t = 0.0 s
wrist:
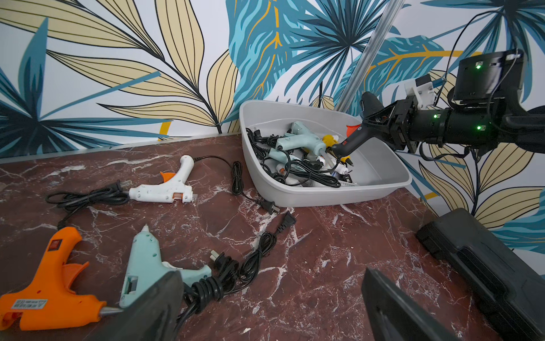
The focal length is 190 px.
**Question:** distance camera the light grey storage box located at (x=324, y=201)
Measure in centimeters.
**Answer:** The camera is 44.2 centimeters from the light grey storage box located at (x=324, y=201).

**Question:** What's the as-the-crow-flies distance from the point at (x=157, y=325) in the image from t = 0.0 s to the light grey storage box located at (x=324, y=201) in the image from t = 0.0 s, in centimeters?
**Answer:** I get 40.0 centimeters.

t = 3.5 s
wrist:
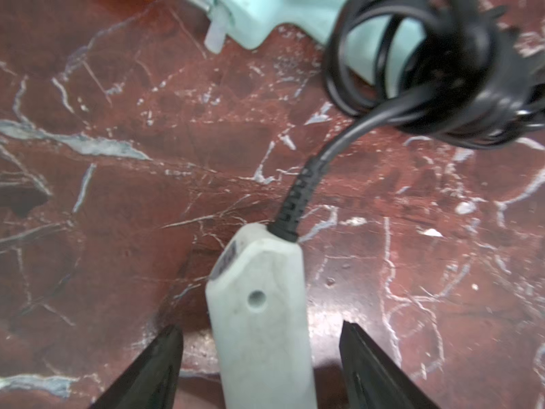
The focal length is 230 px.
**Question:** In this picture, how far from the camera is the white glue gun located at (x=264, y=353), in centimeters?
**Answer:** The camera is 7.5 centimeters from the white glue gun located at (x=264, y=353).

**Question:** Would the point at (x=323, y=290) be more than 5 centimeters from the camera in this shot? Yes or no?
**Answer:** Yes

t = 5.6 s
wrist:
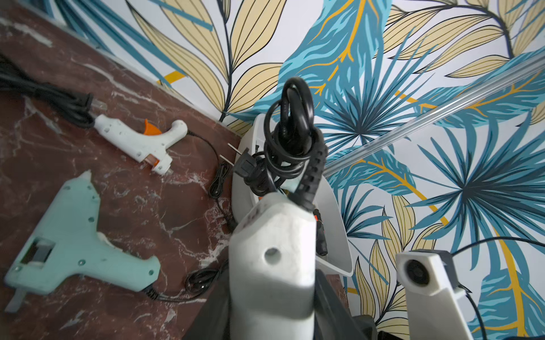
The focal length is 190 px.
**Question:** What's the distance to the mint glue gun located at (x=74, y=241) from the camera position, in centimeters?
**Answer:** Estimated at 18.1 centimeters.

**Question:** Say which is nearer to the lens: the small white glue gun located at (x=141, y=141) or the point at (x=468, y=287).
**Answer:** Going with the small white glue gun located at (x=141, y=141).

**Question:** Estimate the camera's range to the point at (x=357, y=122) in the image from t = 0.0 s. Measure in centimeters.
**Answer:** Approximately 69.6 centimeters.

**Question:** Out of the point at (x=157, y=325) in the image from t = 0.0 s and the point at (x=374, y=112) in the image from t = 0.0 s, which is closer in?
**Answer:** the point at (x=157, y=325) in the image from t = 0.0 s

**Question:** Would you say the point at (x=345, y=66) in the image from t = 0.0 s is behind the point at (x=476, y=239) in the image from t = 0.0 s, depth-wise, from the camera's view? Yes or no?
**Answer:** Yes

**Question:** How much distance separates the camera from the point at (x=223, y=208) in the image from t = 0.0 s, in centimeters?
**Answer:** The depth is 39.3 centimeters.

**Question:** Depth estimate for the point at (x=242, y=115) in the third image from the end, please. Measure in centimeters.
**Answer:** 48.0 centimeters or so.

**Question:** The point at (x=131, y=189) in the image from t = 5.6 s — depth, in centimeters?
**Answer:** Its depth is about 26.3 centimeters.

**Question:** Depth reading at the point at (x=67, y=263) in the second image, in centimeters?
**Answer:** Looks like 9.8 centimeters.

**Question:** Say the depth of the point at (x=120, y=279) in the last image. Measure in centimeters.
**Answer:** Roughly 19.5 centimeters.

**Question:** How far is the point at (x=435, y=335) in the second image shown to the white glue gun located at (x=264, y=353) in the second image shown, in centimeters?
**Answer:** About 12.8 centimeters.

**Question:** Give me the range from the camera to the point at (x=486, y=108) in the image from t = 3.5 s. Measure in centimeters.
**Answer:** 7.3 centimeters, roughly.

